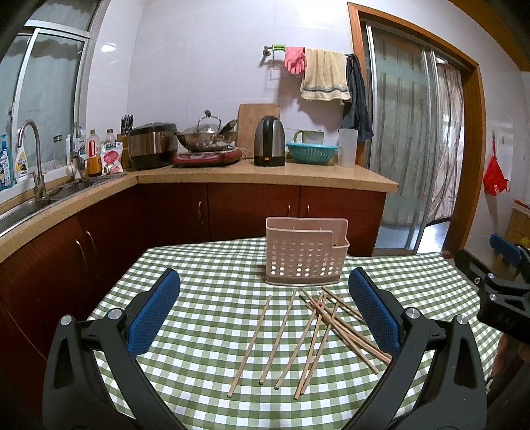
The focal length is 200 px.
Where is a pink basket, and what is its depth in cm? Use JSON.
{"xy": [306, 250], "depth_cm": 41.7}
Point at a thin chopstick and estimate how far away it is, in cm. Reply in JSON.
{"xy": [298, 345], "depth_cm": 29.3}
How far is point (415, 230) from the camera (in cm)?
150.9
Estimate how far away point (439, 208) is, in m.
1.56
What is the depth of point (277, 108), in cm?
114.2
